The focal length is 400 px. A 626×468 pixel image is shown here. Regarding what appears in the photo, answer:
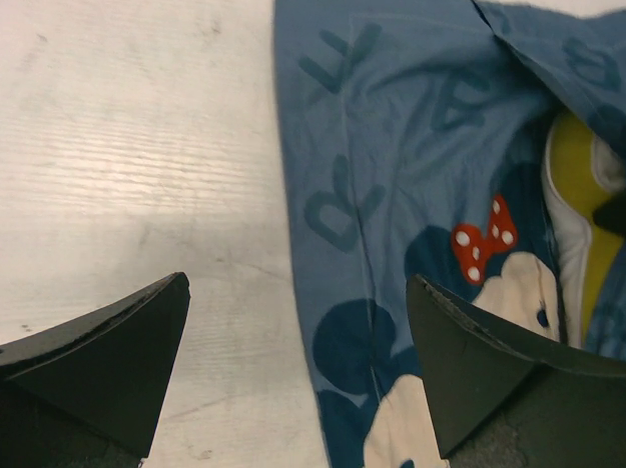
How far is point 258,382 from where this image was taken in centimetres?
26.6

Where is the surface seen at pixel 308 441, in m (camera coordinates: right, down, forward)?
(-0.003, 0.150, 0.281)

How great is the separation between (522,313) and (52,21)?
395 millimetres

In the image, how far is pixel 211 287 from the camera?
0.252 m

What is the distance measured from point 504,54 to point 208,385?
1.045 ft

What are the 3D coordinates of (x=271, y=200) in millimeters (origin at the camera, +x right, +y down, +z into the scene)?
(-27, -22, 263)

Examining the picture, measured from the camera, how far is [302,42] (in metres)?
0.255

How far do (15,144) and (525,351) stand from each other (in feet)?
0.830

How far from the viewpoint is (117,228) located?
0.230 meters

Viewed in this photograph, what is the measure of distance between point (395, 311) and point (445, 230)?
0.243 ft

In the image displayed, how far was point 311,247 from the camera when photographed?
0.269 meters

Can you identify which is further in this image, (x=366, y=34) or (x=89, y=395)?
(x=366, y=34)

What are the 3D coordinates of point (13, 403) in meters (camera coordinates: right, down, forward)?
(-0.048, 0.027, 0.063)

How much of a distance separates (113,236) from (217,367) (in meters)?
0.105

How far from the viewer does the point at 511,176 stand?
12.95 inches

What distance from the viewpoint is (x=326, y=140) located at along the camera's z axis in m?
0.269

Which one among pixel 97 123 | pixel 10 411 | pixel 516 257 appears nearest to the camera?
pixel 10 411

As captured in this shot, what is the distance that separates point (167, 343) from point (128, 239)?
126 mm

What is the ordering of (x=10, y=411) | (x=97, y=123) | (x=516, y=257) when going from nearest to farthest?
(x=10, y=411) < (x=97, y=123) < (x=516, y=257)

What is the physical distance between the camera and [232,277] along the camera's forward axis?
0.256 meters

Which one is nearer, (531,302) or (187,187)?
(187,187)

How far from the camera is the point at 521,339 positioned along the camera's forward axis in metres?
0.085
